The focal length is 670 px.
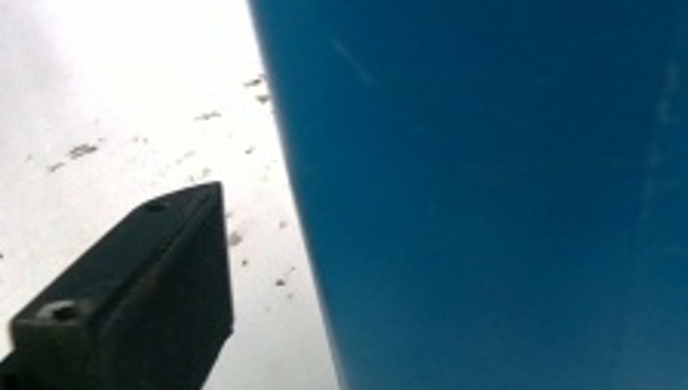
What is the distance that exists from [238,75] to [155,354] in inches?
7.70

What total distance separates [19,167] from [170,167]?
52 millimetres

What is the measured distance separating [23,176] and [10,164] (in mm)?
10

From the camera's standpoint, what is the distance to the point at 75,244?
20.6 cm

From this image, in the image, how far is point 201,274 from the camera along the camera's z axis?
9.0 centimetres

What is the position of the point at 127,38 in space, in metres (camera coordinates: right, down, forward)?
(-0.090, -0.066, 0.291)

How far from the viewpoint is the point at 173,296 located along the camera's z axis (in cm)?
8.2

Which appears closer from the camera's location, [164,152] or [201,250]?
[201,250]

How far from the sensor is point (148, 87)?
26.2 centimetres

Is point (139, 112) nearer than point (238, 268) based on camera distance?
No

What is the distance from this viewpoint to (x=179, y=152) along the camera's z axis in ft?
0.758

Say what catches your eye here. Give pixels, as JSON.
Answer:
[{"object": "bottle", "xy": [625, 124]}]

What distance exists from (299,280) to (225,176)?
0.052m

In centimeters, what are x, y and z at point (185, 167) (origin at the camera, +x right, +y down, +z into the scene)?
(-5.1, -0.9, 22.4)

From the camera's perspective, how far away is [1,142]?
247 mm

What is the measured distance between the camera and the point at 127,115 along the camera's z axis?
0.251 metres

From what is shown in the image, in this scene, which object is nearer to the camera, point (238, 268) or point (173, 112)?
point (238, 268)

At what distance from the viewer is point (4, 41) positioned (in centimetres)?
30.2
